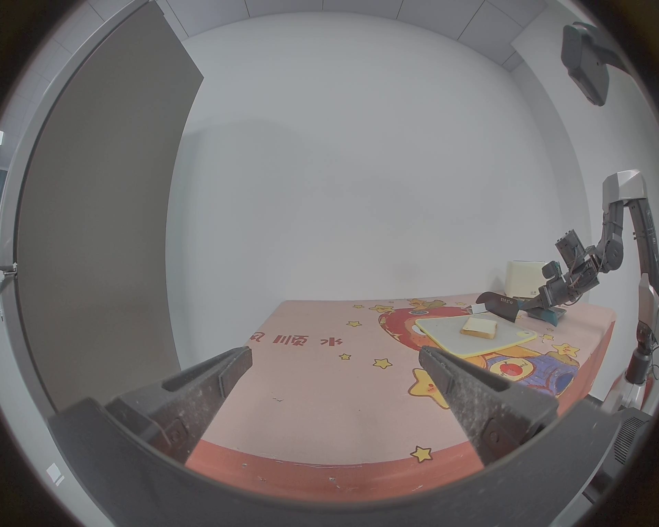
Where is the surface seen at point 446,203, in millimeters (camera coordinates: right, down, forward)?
(519, -261, 683)

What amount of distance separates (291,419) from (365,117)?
98.3cm

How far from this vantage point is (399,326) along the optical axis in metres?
0.410

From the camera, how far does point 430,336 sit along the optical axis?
1.094ft

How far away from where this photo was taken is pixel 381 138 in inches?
26.03

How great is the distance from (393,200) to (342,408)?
2.283ft

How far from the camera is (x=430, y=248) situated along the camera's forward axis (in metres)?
0.683

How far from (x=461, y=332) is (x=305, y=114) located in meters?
0.960

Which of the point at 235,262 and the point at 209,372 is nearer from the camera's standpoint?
the point at 209,372

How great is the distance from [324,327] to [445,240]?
2.077ft

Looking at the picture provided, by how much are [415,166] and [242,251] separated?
0.804 meters

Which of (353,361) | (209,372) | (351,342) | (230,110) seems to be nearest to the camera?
(209,372)

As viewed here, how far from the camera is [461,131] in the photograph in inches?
26.37

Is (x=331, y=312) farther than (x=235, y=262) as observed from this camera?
No

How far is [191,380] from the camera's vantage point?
0.053 meters

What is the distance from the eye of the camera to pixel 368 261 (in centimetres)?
67.4

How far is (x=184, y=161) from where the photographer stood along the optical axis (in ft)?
2.063

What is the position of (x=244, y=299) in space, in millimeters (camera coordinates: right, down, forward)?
(-333, 144, 658)

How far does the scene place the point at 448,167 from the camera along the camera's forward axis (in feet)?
2.217

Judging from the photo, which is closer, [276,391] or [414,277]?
[276,391]

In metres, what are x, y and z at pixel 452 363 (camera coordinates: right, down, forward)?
(0.060, 0.048, 0.068)

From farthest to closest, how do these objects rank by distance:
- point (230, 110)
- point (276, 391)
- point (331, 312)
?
point (230, 110)
point (331, 312)
point (276, 391)

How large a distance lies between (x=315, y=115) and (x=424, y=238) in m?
0.716
